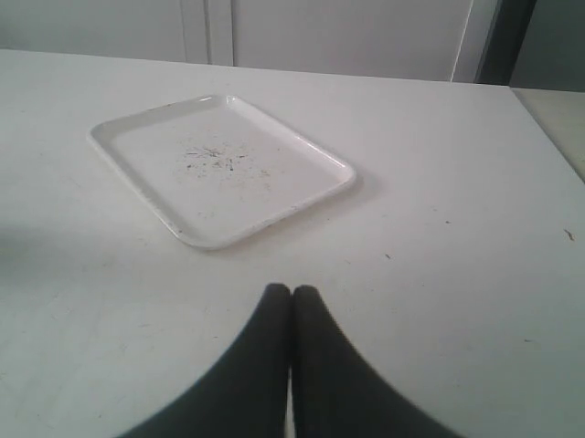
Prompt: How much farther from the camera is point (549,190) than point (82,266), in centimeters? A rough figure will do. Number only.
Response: 11

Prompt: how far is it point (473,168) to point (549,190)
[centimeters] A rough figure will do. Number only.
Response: 7

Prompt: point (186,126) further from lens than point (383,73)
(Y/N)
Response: N

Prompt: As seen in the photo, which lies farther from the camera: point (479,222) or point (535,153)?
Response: point (535,153)

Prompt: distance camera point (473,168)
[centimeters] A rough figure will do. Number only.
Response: 49

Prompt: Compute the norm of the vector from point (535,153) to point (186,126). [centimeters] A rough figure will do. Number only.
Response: 40

